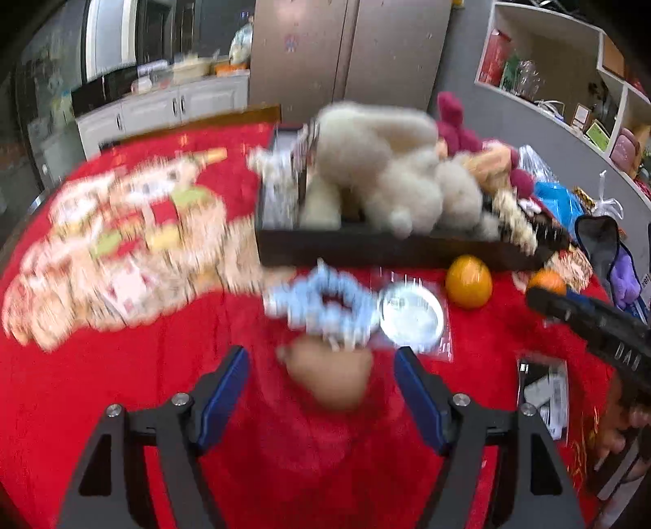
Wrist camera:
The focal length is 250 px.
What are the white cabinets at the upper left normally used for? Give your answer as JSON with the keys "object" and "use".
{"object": "white cabinets", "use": "storing household items"}

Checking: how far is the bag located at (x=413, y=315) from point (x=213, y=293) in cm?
Estimated: 13.2 centimeters.

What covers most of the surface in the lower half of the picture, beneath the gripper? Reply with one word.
Tablecloth

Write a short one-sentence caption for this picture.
A robot gripper reaches over a red festive tablecloth scattered with soft toys, fruit and small trinkets.

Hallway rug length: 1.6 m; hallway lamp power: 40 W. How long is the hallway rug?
The hallway rug is 1.6 m long.

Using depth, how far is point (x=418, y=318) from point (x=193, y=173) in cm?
28.0 centimeters

